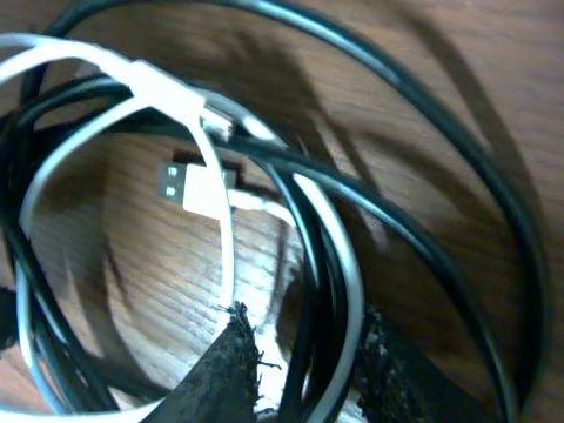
how far behind point x=275, y=270, depth-wise, is point x=92, y=163? Answer in a sentence. It's 28 mm farther away.
the white plug at x=186, y=186 further than 230 mm from cam Nope
am i right that point x=234, y=213 is further from camera than point x=11, y=94 Nope
Point x=512, y=35 — depth? Answer in a sentence. I'd say 84 mm.
Estimate depth: point x=150, y=260. Answer in a sentence. Point x=150, y=260 sits about 124 mm away.
